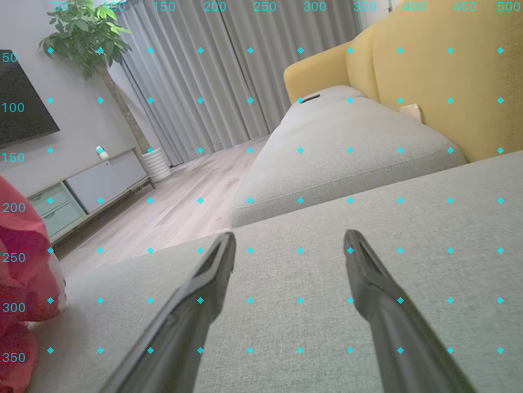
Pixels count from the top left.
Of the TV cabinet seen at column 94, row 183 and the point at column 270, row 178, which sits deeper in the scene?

the TV cabinet seen at column 94, row 183

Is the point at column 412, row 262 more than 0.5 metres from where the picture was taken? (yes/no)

no

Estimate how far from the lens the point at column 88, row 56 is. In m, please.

3.10 metres

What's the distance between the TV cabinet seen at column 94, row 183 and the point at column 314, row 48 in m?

2.82 metres

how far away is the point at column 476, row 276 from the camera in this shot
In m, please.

0.18 metres

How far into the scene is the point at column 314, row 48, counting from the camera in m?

3.35 metres

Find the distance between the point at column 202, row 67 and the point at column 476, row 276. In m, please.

3.99 metres

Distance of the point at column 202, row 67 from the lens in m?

3.67 metres

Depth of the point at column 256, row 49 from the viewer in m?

3.47 metres

